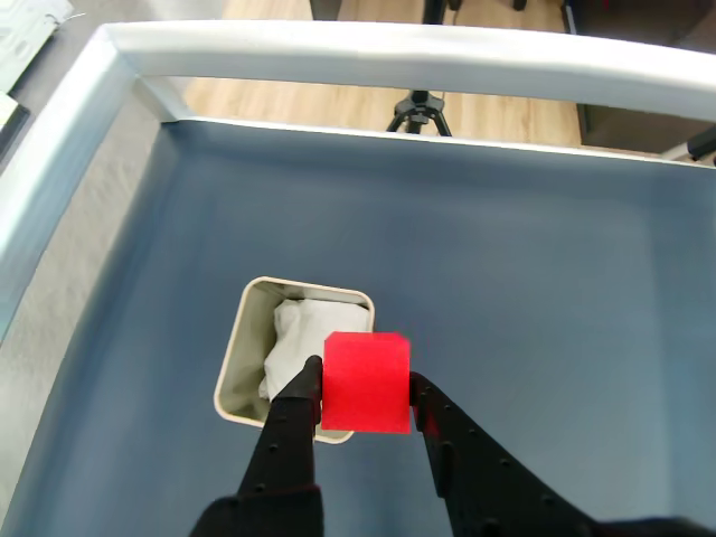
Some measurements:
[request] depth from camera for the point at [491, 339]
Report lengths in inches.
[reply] Close to 9.7 inches.
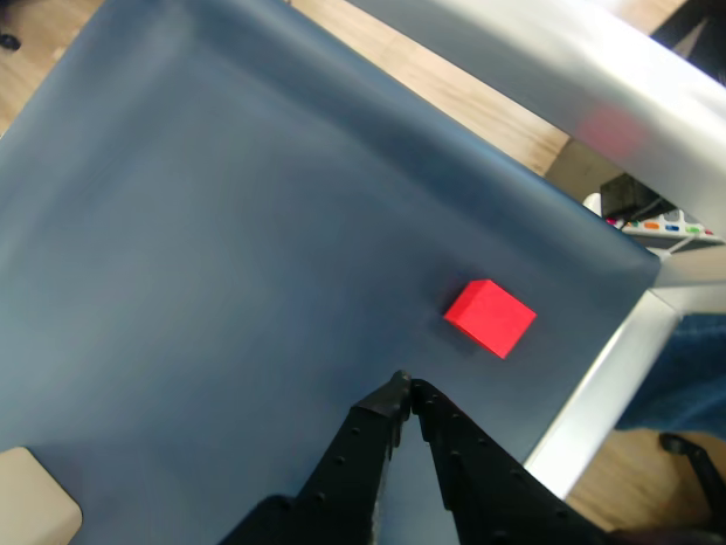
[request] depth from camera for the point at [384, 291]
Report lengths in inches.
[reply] Close to 6.2 inches.
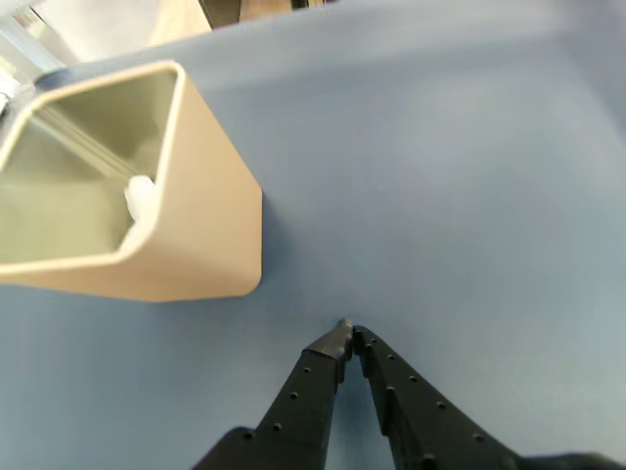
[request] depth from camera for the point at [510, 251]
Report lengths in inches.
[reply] Close to 5.2 inches.
